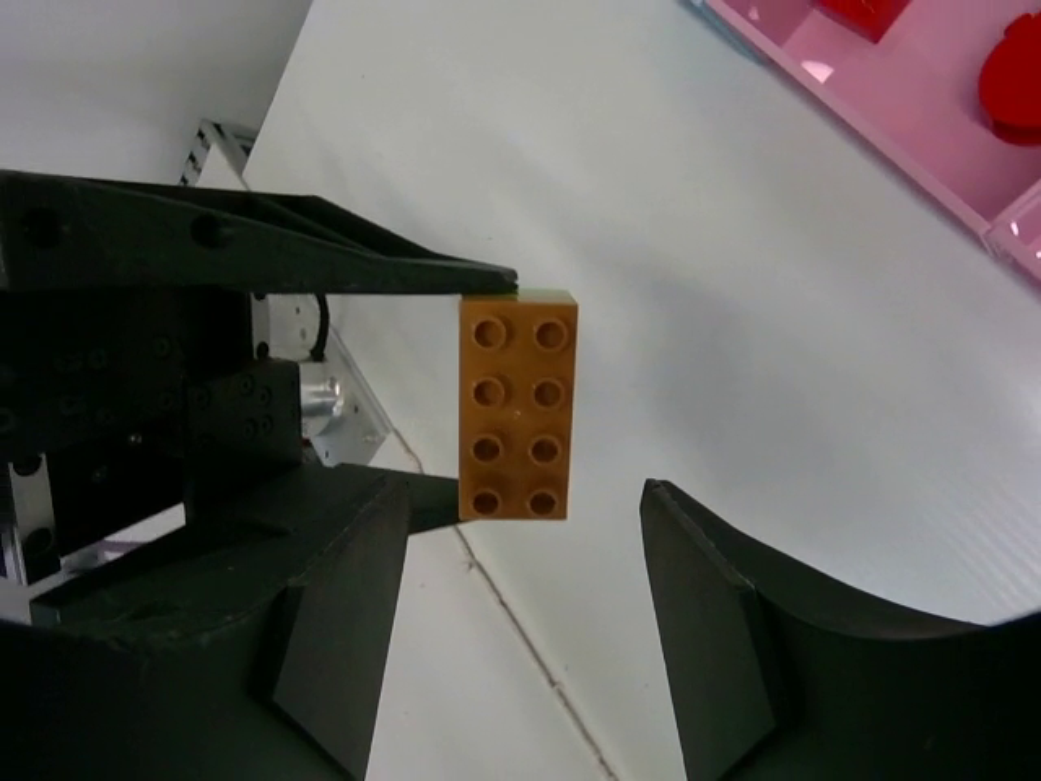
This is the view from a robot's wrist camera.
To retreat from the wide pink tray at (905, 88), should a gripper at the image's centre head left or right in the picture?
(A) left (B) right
A

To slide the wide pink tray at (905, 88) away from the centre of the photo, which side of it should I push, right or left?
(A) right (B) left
B

